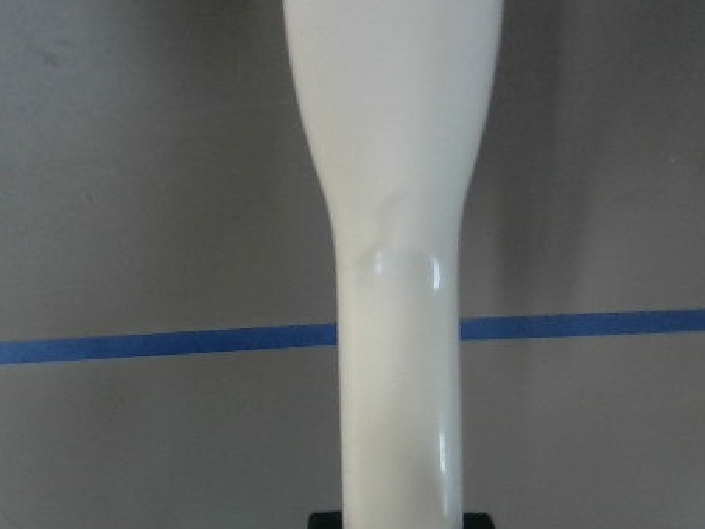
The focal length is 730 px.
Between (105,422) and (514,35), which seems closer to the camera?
(514,35)

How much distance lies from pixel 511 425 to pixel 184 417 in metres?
0.126

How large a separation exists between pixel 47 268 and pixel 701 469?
0.864 ft

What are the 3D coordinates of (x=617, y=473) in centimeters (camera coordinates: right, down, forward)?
(10.8, 8.5, 29.4)

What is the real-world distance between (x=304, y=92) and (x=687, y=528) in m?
0.270

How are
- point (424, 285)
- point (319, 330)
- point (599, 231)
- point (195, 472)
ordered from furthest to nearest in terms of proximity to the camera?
1. point (195, 472)
2. point (319, 330)
3. point (599, 231)
4. point (424, 285)

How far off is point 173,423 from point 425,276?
6.75 inches

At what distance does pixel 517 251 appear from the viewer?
246 mm

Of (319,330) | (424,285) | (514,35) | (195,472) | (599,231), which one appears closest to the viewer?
(424,285)

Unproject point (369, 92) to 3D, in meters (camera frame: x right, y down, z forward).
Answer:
(0.003, -0.032, 0.140)

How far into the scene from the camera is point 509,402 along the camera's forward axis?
0.273 meters

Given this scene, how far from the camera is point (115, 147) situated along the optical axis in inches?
8.98

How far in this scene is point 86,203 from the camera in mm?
237

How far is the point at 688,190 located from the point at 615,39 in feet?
0.193

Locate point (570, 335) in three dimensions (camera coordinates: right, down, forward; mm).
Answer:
(79, 26, 263)

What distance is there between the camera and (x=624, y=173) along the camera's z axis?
23.5 centimetres

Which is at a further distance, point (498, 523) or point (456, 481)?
point (498, 523)

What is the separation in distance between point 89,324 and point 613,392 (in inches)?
7.69

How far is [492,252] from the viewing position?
24.6 centimetres

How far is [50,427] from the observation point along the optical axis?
0.279 metres

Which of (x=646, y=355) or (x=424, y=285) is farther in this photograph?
(x=646, y=355)

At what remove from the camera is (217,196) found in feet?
0.781

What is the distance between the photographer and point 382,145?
140 mm
